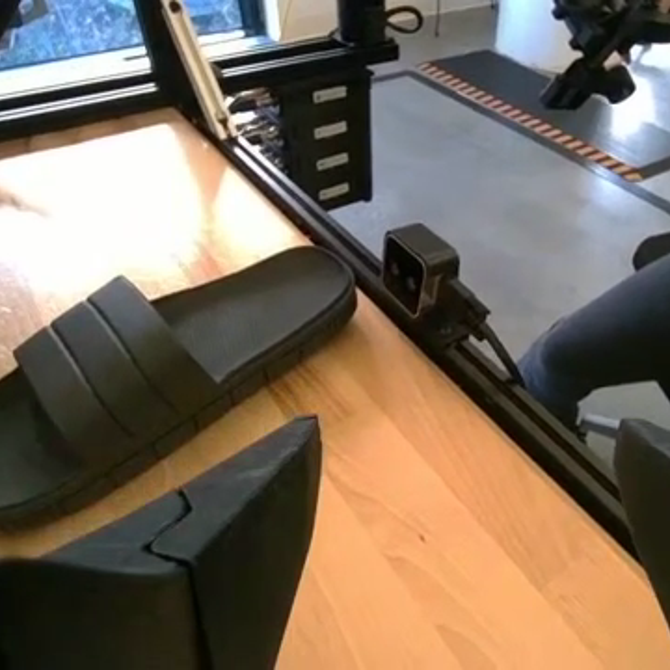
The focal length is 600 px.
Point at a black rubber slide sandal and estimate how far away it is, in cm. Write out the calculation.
Pixel: (138, 369)
Edges: (85, 302), (183, 442)
Apparent size = sqrt((183 - 85)**2 + (442 - 302)**2) = 171 px
Physical size ~ 8.8 cm
Depth = focal length * physical size / apparent size = 600 * 8.8 / 171 = 30.9 cm
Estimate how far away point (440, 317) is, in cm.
38.0
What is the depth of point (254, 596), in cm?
7.3
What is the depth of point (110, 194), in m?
0.51
